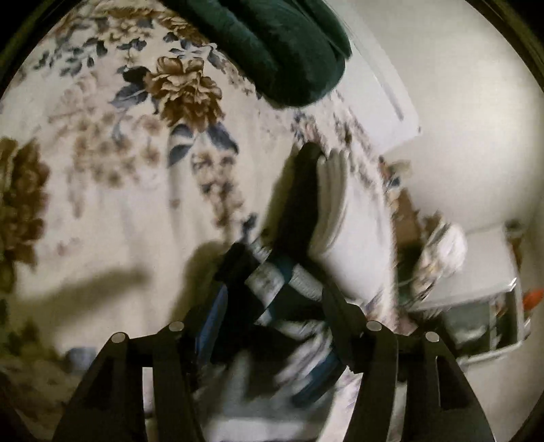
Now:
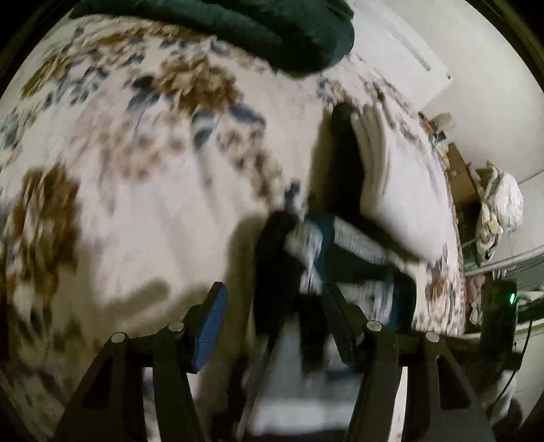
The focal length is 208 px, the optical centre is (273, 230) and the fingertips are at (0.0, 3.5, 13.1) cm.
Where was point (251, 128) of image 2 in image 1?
[224, 153]
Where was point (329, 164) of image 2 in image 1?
[286, 202]
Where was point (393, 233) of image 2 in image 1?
[335, 275]
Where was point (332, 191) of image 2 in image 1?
[285, 230]
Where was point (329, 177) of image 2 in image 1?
[284, 216]
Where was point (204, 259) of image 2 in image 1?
[161, 281]
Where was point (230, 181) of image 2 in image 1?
[195, 205]
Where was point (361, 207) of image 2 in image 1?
[309, 248]
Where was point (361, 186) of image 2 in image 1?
[313, 228]
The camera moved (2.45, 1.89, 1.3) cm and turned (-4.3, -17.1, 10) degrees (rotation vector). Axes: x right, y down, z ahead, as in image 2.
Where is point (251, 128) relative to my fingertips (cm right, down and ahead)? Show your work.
Same point in image 1: (224, 153)
Lens distortion: too large to triangulate
Depth by eye ≈ 26.7 cm
Right of the camera ≈ -3.1 cm
Down from the camera ≈ -14.3 cm
Offset = (right, down, depth) - fingertips = (-3.1, -14.3, 26.7) - (0.0, 3.5, 13.1) = (-3.1, -17.8, 13.6) cm
Would closing now pinch that exact spot? no
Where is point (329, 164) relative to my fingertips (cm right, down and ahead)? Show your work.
Same point in image 1: (286, 202)
Lens distortion: too large to triangulate
Depth by eye ≈ 32.7 cm
Right of the camera ≈ 9.4 cm
Down from the camera ≈ -11.1 cm
Offset = (right, down, depth) - fingertips = (9.4, -11.1, 32.7) - (0.0, 3.5, 13.1) = (9.4, -14.6, 19.6) cm
Would closing now pinch that exact spot? no
